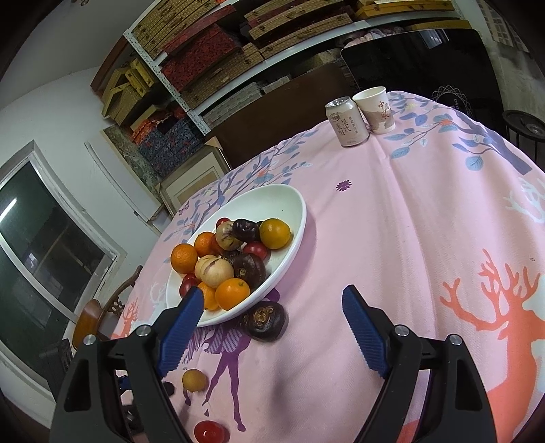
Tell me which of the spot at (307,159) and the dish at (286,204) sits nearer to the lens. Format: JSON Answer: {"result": "dish at (286,204)"}
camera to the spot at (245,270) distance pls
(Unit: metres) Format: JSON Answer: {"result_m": 0.228}
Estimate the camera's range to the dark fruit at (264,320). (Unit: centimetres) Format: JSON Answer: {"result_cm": 18.7}
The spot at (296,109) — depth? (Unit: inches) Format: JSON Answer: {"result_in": 38.5}
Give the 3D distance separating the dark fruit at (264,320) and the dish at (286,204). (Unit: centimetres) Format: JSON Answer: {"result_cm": 17.8}
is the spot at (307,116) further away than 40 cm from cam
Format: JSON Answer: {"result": true}
